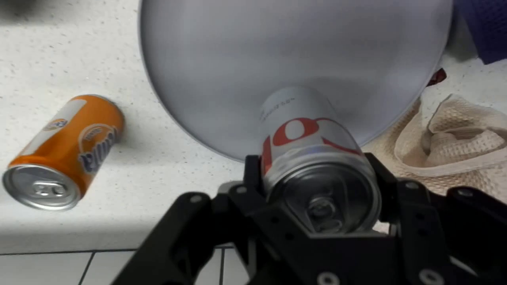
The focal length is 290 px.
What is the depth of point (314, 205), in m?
0.138
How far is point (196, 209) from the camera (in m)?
0.108
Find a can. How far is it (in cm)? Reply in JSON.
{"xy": [50, 173], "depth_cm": 21.4}
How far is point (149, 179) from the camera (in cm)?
36.5
